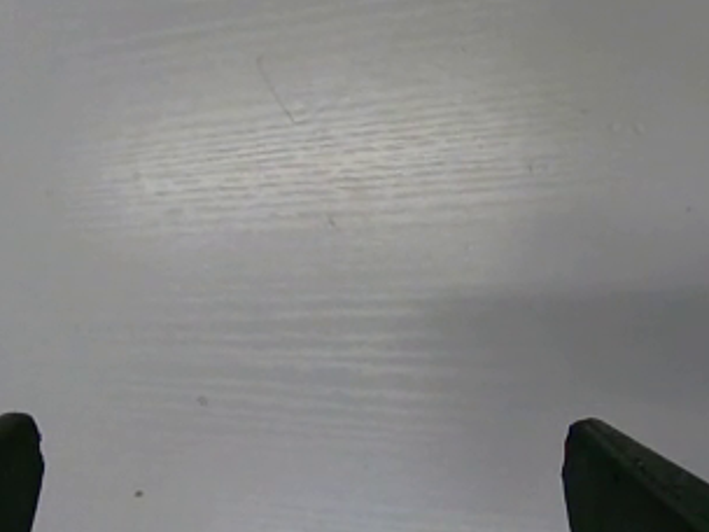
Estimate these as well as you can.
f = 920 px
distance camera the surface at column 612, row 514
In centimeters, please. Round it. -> 12 cm
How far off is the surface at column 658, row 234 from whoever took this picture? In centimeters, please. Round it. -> 24 cm
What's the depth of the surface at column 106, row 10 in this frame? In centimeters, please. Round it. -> 29 cm
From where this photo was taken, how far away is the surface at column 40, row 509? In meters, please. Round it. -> 0.32 m
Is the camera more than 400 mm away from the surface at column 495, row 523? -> no
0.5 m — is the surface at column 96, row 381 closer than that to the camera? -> yes
